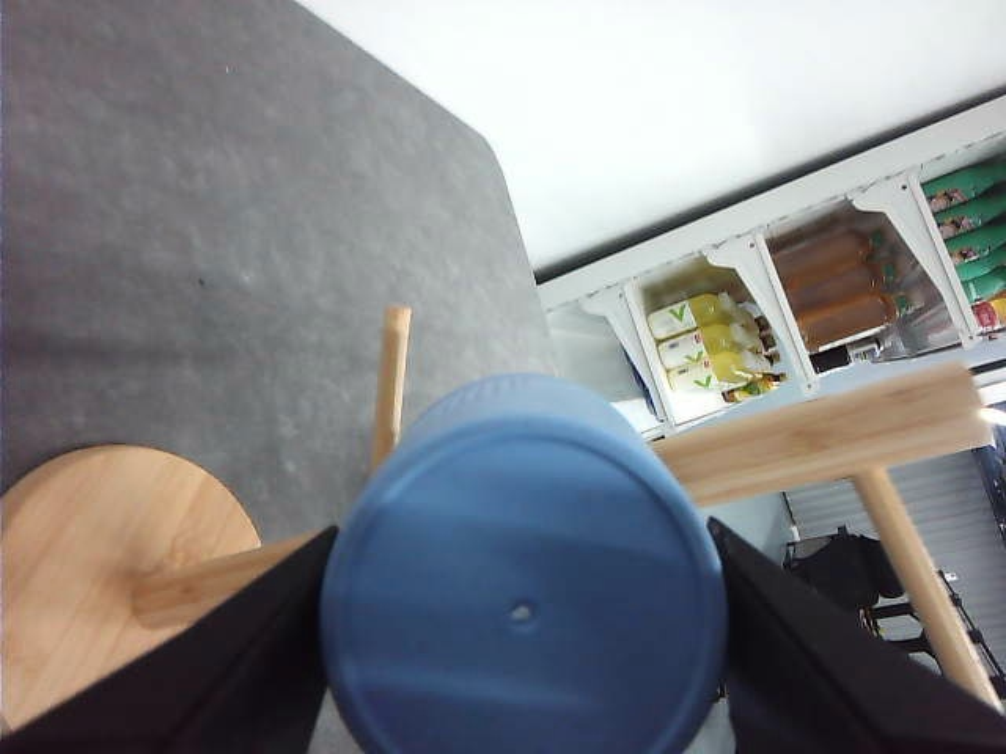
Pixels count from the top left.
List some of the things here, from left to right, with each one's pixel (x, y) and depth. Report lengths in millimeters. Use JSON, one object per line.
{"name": "wooden mug rack", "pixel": [110, 552], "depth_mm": 314}
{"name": "yellow bottle", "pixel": [692, 347], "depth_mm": 1813}
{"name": "yellow bottle", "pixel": [701, 310], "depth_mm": 1804}
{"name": "yellow bottle", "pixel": [722, 371], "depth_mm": 1866}
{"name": "brown bottle", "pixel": [816, 259], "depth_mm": 1689}
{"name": "brown bottle", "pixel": [824, 325], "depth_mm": 1698}
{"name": "brown bottle", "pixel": [862, 278], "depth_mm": 1647}
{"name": "white shelf", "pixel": [885, 179], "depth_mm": 1493}
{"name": "green bottle", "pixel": [953, 189], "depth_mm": 1526}
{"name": "green bottle", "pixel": [965, 217], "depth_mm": 1525}

